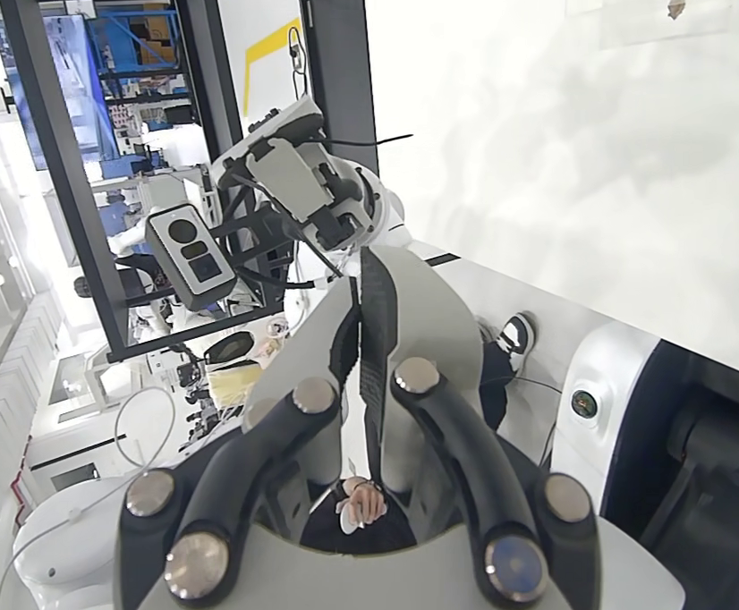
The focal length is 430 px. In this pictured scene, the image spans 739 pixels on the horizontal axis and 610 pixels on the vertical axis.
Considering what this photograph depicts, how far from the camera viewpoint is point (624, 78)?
0.992ft

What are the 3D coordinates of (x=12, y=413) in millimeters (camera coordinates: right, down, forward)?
(-3260, 1009, 3973)

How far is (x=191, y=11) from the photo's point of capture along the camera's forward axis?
0.926m

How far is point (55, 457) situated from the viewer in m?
4.265

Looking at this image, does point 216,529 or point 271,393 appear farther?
point 271,393

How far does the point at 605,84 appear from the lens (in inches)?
12.49

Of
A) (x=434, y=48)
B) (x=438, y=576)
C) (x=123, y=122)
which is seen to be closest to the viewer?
(x=438, y=576)

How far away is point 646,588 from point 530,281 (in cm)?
31.5

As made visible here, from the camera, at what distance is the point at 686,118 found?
10.92 inches

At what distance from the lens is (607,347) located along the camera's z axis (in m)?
0.700

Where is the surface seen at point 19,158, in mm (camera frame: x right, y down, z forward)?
(-3716, -1497, 4271)

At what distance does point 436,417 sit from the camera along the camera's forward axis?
81mm

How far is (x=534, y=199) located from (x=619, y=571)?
1.237ft

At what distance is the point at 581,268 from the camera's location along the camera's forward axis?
398 millimetres

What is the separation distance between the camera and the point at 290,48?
210.3cm

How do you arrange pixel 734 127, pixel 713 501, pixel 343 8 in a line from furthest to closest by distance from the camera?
pixel 343 8, pixel 713 501, pixel 734 127

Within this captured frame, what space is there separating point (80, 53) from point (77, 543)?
426.7 centimetres

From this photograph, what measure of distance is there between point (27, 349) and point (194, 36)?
15.527 ft

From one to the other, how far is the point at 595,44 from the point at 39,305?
5949 millimetres

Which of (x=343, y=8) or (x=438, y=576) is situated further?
(x=343, y=8)

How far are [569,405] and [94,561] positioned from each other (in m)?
0.699

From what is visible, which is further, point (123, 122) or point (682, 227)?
point (123, 122)

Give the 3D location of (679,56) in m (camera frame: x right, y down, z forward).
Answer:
(0.213, -0.167, 0.266)
